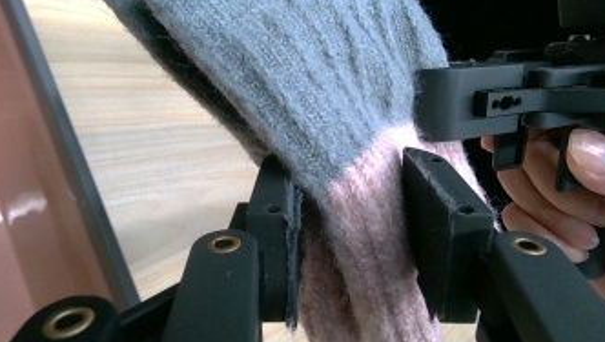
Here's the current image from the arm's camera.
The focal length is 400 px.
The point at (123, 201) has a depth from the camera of 0.248 m.
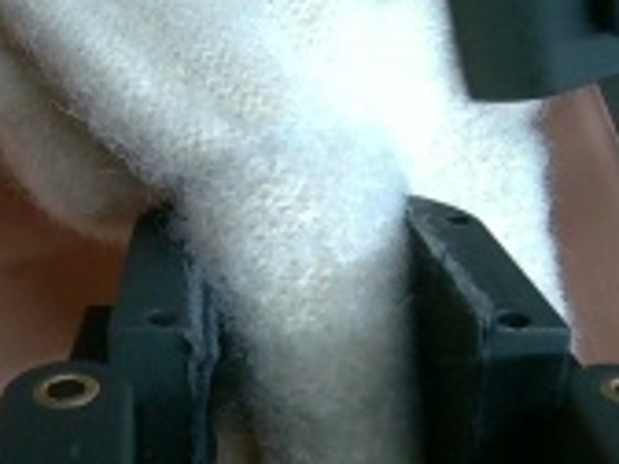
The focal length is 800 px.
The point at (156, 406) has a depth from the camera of 0.072 m.
